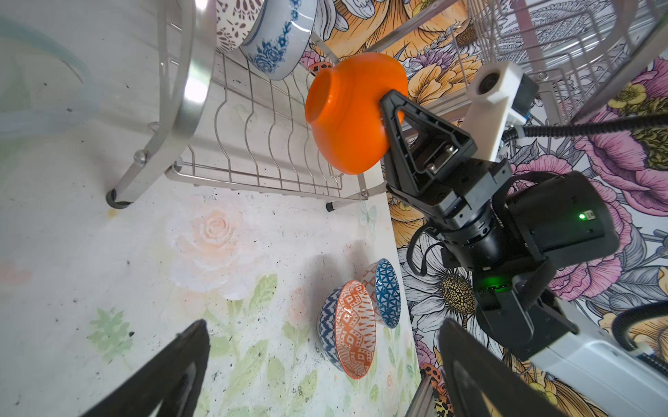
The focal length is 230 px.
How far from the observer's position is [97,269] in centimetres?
16.7

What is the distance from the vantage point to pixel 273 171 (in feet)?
1.119

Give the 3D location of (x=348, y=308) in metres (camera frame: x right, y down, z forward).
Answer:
(0.023, 0.154, 0.394)

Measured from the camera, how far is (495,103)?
0.208 meters

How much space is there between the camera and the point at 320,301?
37.2 centimetres

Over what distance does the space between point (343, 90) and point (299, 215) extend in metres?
0.214

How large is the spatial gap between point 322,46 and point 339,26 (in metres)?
0.086

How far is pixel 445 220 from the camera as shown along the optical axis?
0.190 meters

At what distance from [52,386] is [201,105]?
0.615ft

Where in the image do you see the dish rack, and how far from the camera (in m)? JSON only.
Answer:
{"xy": [187, 90], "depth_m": 0.107}

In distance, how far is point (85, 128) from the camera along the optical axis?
175 millimetres

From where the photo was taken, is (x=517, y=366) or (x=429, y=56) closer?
(x=429, y=56)

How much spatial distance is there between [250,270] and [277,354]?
0.100 meters

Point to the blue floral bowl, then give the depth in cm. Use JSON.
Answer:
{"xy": [278, 46], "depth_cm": 22.8}

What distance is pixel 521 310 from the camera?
234 mm

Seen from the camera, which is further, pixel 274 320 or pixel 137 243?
pixel 274 320

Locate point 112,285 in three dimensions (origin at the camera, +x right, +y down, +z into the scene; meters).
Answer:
(-0.167, 0.054, 0.172)

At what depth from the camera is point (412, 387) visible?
1.957ft

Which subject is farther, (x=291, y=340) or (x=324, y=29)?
(x=324, y=29)
